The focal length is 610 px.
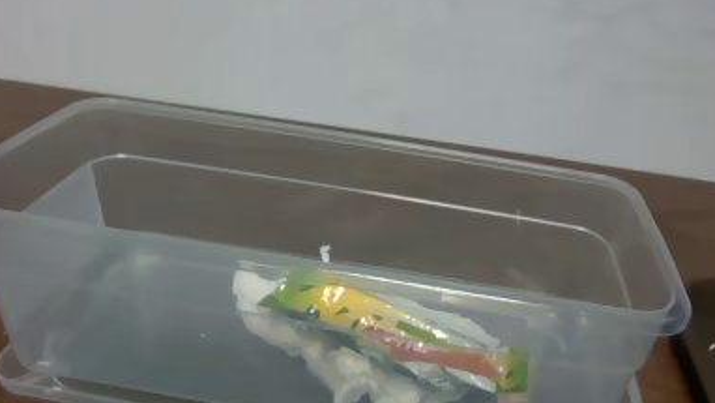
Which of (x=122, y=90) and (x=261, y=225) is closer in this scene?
(x=261, y=225)

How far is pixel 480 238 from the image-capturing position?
1.217 feet

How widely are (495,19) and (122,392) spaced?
436mm

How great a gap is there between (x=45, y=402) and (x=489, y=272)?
0.255 meters

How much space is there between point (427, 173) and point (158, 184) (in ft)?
0.550

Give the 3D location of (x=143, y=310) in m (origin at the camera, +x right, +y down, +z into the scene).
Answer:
(-0.096, 0.049, 0.282)

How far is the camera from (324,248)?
39.7 cm

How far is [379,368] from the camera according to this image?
28.3 centimetres

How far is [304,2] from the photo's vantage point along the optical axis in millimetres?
585

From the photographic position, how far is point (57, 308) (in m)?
0.292

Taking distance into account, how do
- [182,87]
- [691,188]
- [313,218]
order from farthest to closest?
[182,87], [691,188], [313,218]

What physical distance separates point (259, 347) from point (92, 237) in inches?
3.37

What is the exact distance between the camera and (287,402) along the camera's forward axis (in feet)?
0.967

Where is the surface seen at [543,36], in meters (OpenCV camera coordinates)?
(0.173, -0.152, 0.557)

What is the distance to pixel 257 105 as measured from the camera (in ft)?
2.108

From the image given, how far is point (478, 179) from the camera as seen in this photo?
0.350 meters

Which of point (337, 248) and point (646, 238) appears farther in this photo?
point (337, 248)
